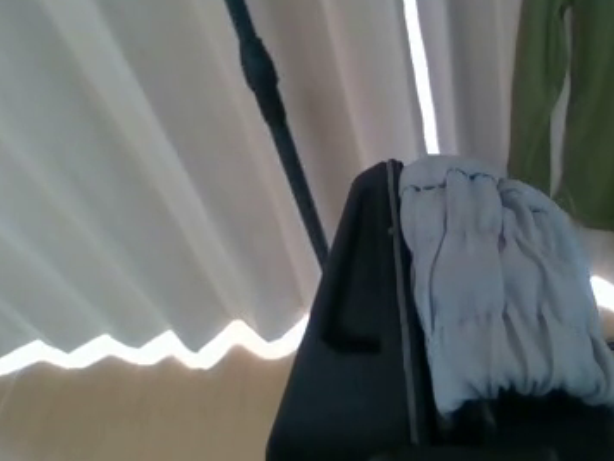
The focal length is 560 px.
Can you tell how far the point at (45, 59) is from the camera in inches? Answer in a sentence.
The image puts the point at (45, 59) at a depth of 35.1 inches.
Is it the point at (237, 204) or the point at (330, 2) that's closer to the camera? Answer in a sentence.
Of the point at (237, 204) and the point at (330, 2), the shallower in depth is the point at (330, 2).
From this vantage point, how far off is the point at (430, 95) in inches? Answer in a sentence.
The point at (430, 95) appears at a camera distance of 32.5 inches.
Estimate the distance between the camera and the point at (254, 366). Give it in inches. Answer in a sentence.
Looking through the camera, the point at (254, 366) is about 54.8 inches away.
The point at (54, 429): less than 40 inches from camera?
no
